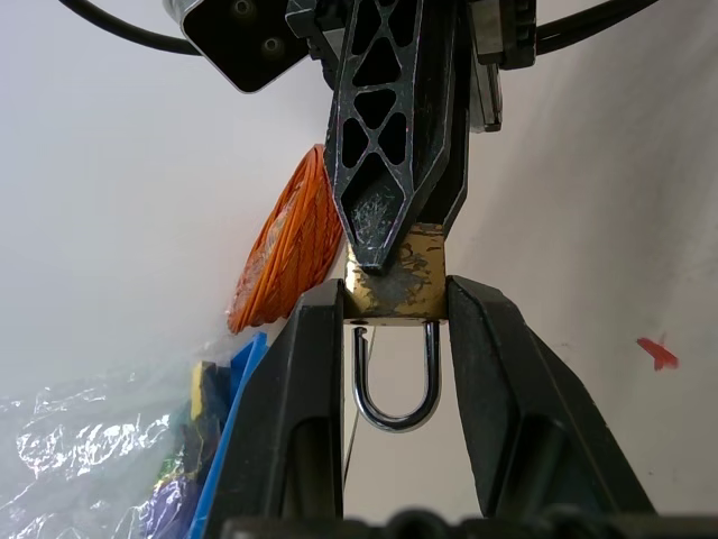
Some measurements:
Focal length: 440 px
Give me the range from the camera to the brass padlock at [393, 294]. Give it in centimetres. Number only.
9.4
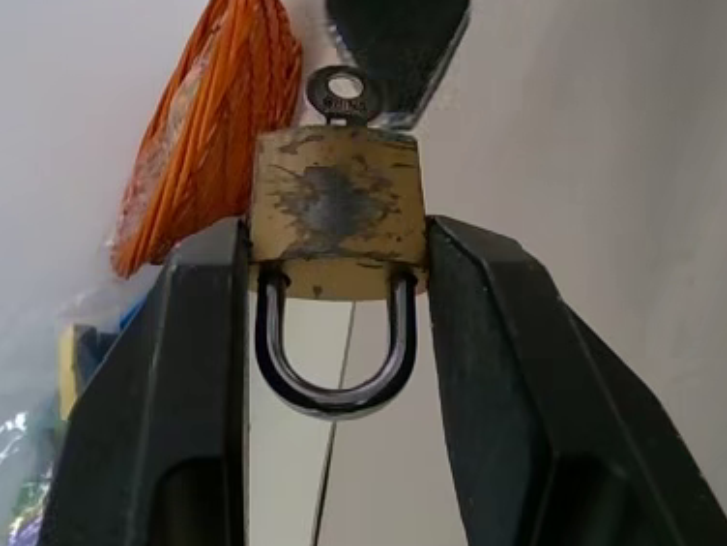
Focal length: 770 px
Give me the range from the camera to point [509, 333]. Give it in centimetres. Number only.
7.4
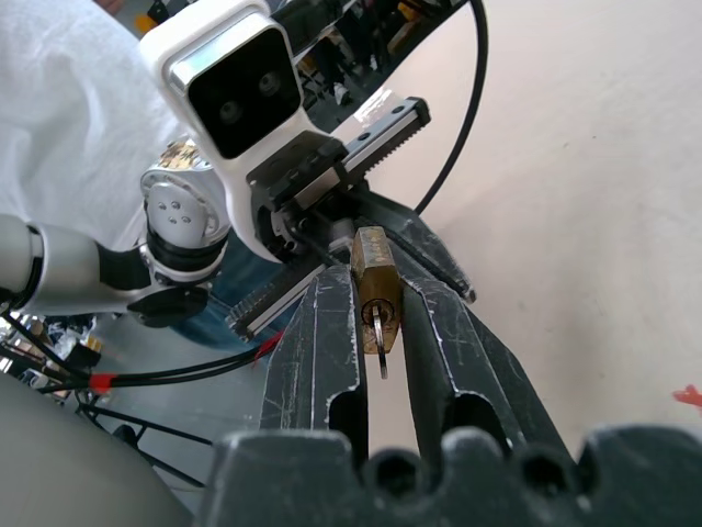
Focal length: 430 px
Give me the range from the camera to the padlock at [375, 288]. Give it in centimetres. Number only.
9.5
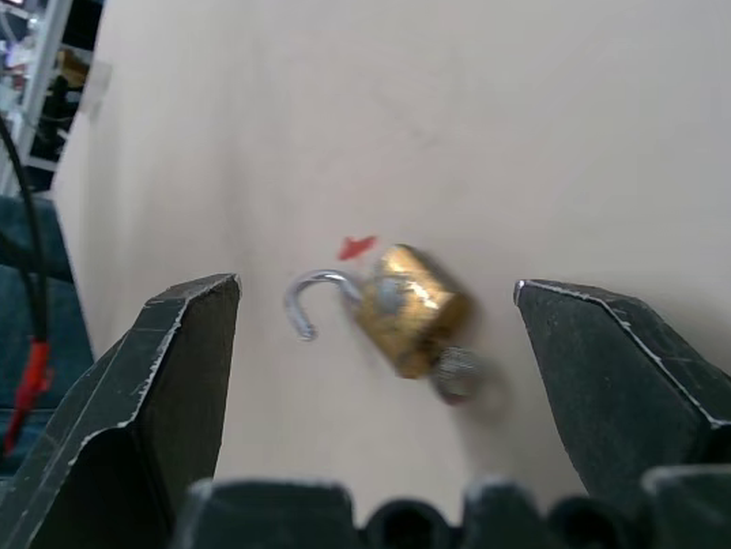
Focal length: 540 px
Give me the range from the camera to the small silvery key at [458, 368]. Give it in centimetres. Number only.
11.3
